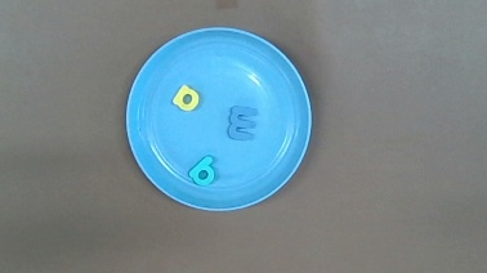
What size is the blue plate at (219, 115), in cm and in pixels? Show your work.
True size ≈ 19.9 cm
Edge pixels: (154, 54), (284, 184)
Apparent size = sqrt((284 - 154)^2 + (184 - 54)^2) = 184 px
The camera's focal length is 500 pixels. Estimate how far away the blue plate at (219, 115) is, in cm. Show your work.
Depth = focal length * true size / apparent size = 500 * 19.9 / 184 = 54.1 cm
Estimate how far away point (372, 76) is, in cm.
55.3
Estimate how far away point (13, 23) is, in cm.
54.7
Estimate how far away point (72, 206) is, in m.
0.57
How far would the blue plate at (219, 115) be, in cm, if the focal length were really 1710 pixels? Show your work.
Depth = focal length * true size / apparent size = 1710 * 19.9 / 184 = 184.9 cm
